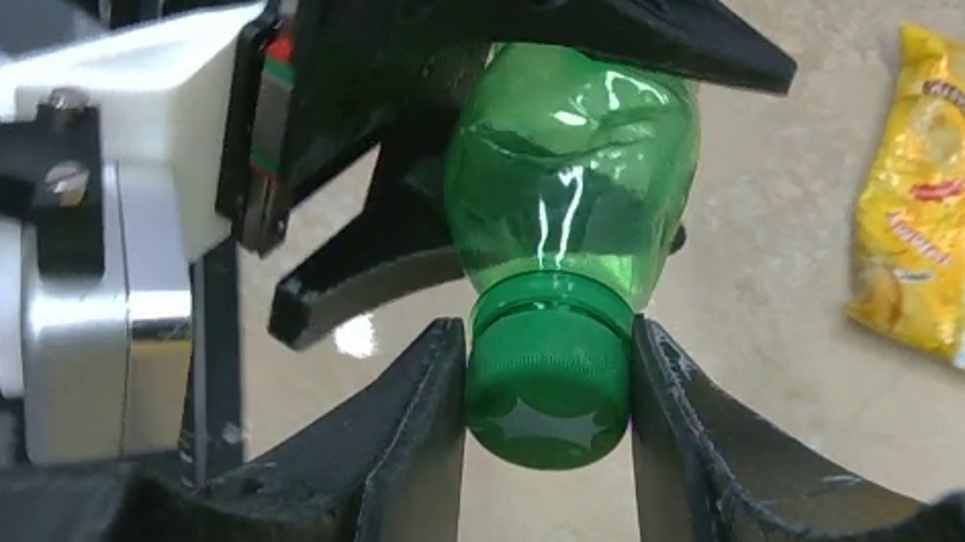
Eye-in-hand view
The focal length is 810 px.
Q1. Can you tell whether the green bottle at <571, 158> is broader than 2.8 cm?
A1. Yes.

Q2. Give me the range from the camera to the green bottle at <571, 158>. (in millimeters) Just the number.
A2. 163

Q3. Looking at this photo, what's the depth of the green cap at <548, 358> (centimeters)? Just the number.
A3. 13.1

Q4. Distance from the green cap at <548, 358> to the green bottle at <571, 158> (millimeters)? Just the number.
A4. 48

